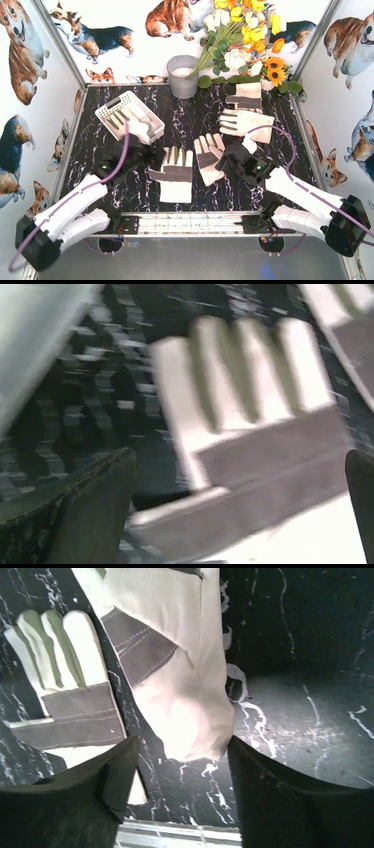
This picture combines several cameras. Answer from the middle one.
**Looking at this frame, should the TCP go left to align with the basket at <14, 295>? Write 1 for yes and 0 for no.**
1

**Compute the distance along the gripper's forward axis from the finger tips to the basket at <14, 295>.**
~12.4 centimetres

